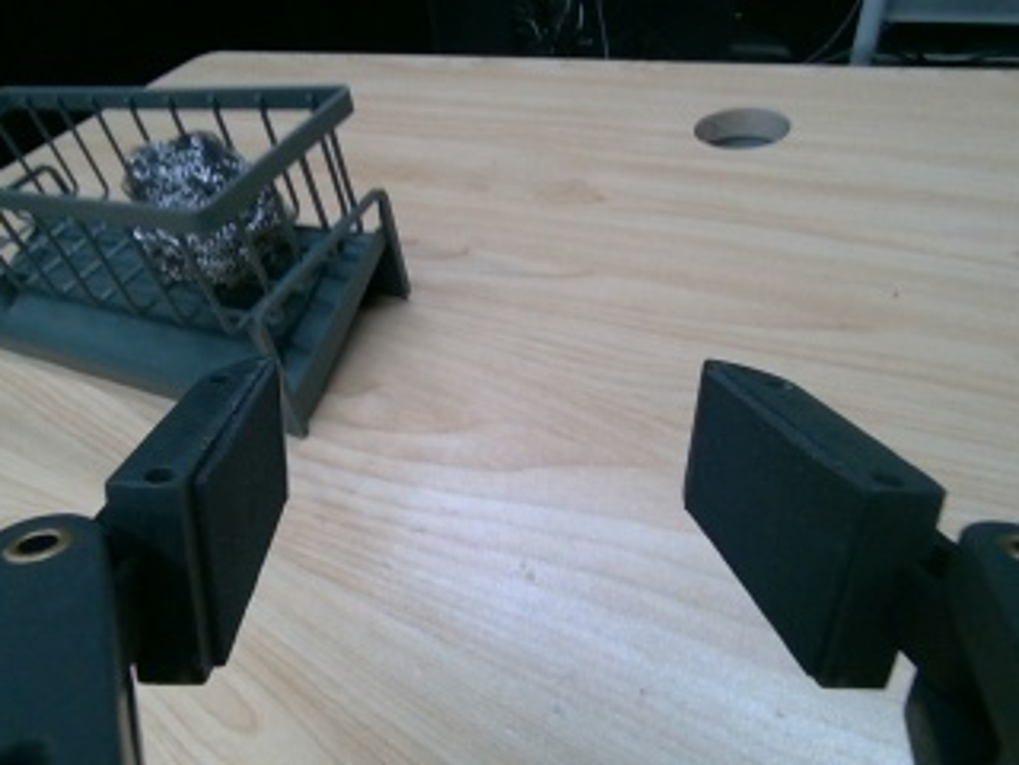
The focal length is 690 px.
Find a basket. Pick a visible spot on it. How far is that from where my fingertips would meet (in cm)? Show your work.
Where the fingertips would meet: at (486, 422), depth: about 11.2 cm
Basket: at (46, 259), depth: about 37.5 cm
Ahead = object depth - fingertip depth = 37.5 - 11.2 = 26.3 cm
Right of the fingertips: about -21.9 cm
Down from the fingertips: about -7.3 cm
Straight-line distance = sqrt(ahead^2 + right^2 + down^2) = sqrt(26.3^2 + (-21.9)^2 + (-7.3)^2) = 35.0 cm
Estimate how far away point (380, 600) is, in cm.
22.1
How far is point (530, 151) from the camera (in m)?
0.41
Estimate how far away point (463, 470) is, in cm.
25.1
